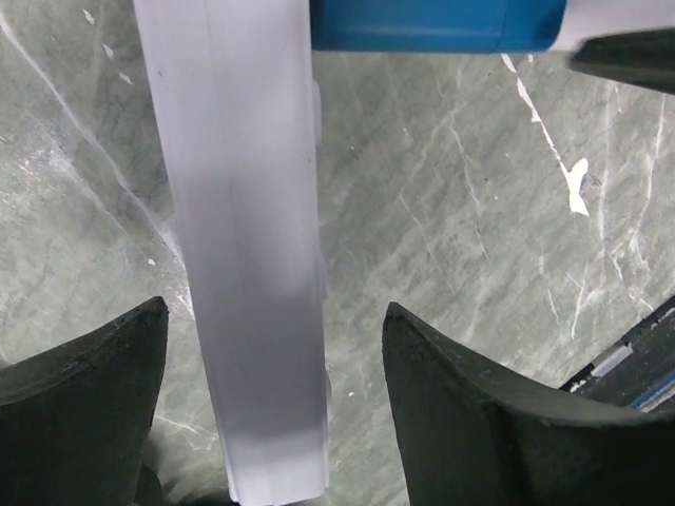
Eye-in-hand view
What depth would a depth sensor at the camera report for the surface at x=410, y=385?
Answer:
11.2 centimeters.
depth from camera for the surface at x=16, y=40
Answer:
12.7 centimeters.
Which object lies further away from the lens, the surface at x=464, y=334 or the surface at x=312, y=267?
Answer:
The surface at x=464, y=334.
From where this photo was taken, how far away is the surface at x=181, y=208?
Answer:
8.9 centimeters.
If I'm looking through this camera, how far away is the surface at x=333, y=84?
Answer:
16.7 centimeters.
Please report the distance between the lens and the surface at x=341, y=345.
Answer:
22.3 centimeters.
